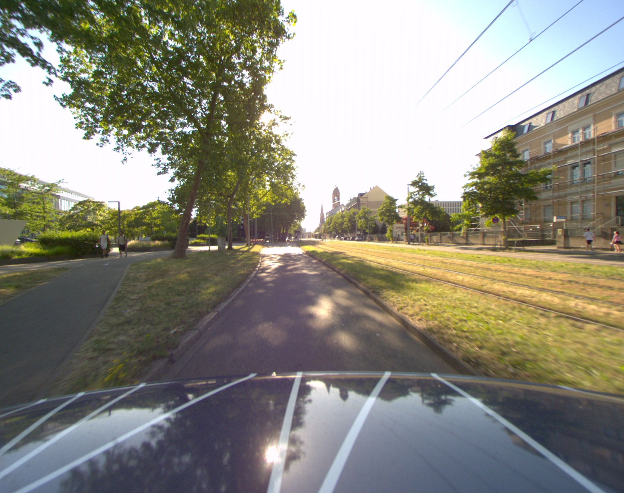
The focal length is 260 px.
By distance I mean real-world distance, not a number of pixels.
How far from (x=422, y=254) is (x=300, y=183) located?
24.8 meters

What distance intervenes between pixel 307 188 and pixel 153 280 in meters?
34.5

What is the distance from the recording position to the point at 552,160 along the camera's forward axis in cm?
3472

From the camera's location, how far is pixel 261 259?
18.9 m

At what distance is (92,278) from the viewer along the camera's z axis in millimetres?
9053

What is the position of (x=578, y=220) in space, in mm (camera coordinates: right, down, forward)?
(30865, -3027, 31824)

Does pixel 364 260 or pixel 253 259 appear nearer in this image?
pixel 364 260

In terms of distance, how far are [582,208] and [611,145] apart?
22.8 ft

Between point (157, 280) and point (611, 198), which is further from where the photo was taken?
point (611, 198)

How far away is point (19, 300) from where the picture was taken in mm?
6051

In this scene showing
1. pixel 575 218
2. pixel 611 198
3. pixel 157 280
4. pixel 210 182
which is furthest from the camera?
pixel 575 218

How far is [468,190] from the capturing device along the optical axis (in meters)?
25.3

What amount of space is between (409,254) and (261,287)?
1381 centimetres

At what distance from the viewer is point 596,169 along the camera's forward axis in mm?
29733

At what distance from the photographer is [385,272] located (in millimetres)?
10308

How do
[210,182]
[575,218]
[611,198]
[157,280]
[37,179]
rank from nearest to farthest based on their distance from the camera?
[157,280] < [210,182] < [611,198] < [575,218] < [37,179]

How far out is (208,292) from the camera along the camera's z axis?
739 centimetres

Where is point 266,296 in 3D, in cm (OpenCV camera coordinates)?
(-136, 146, 759)

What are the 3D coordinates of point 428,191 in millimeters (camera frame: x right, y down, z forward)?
(16731, -7955, 38553)

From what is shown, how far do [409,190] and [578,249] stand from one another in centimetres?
2779

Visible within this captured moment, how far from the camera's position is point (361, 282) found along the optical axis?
8.42 m

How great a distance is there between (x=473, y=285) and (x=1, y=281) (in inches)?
586

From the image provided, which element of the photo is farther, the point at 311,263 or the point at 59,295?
the point at 311,263
